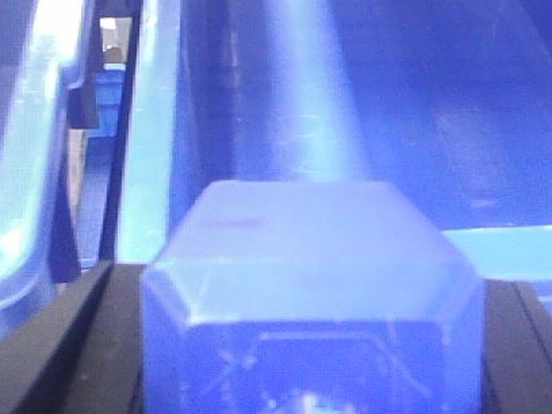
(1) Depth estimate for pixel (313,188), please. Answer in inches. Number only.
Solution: 4
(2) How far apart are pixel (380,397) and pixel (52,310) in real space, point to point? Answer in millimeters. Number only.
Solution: 46
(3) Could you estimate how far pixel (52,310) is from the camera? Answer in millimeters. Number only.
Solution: 93
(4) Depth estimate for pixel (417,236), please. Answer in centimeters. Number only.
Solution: 9
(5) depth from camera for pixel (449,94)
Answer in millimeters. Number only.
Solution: 549
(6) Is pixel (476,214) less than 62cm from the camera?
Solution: yes
